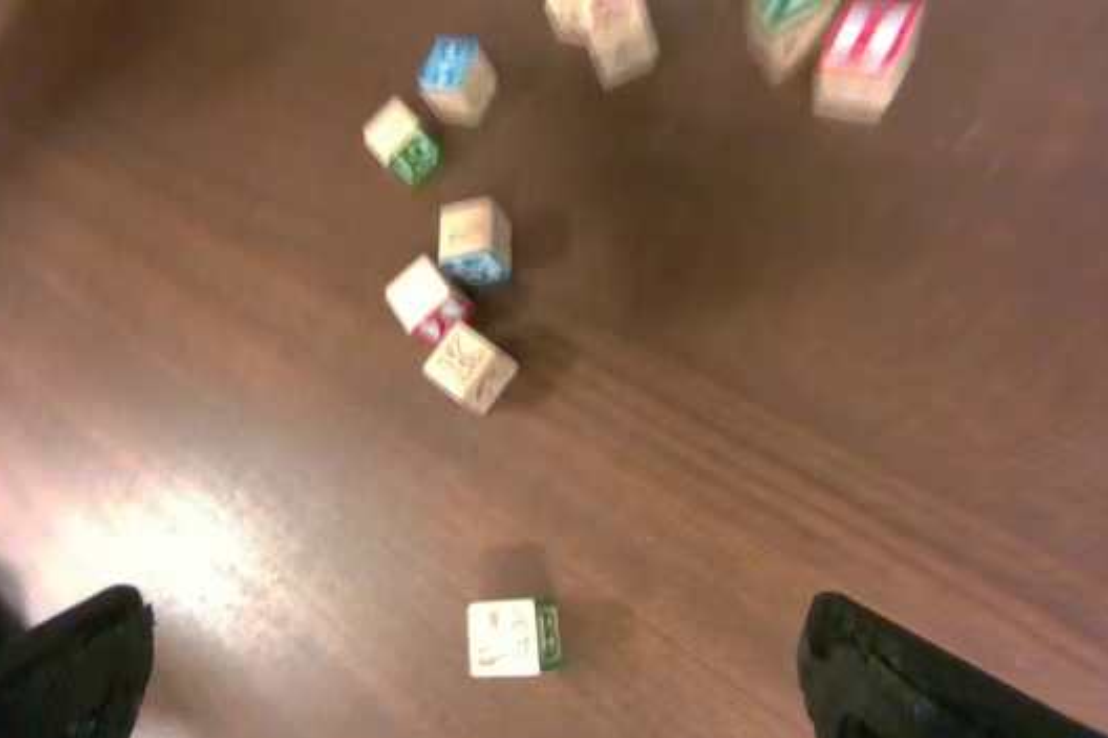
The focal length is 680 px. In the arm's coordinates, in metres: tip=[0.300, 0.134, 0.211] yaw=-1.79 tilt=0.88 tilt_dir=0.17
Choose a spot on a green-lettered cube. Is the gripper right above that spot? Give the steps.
Green-lettered cube: pixel (513, 625)
Spot straight below the gripper: (690, 632)
Error right in the picture ≈ -0.068 m
Error up in the picture ≈ 0.002 m
Picture right, in the arm's axes = (cos(yaw), sin(yaw)) = (cos(-1.79), sin(-1.79)) = (-0.217, -0.976)
Picture up, in the arm's axes = (-sin(yaw), cos(yaw)) = (0.976, -0.217)
Move = error right × picture right + error up × picture up = -0.068 × (-0.217, -0.976) + 0.002 × (0.976, -0.217) = (0.017, 0.066) m
New position = tip + move = (0.300, 0.134) + (0.017, 0.066) = (0.317, 0.200) m
Length of the move = √(0.017² + 0.066²) = 0.068 m
Lined up (within 0.02 m)? 0.068 ≥ 0.02, so no
